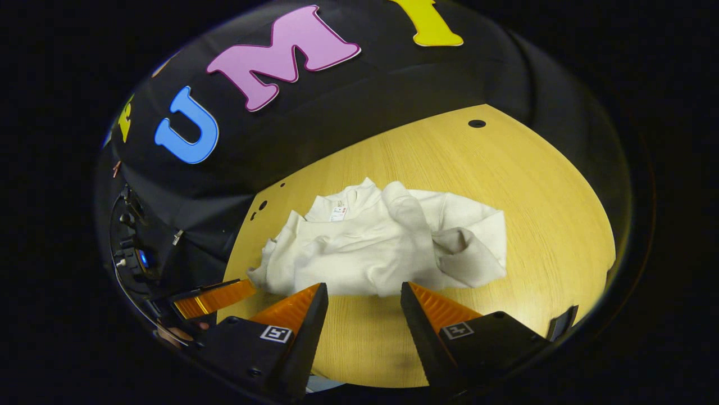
distance from camera to the spot at pixel <240, 151> - 50 centimetres
the spot at pixel <224, 230> z-depth - 76 centimetres
closest between the spot at pixel <411, 273> and the spot at pixel <233, 259> - The spot at pixel <411, 273>
estimated 3D distance, the spot at pixel <249, 94> to the spot at pixel <233, 259> - 64 centimetres
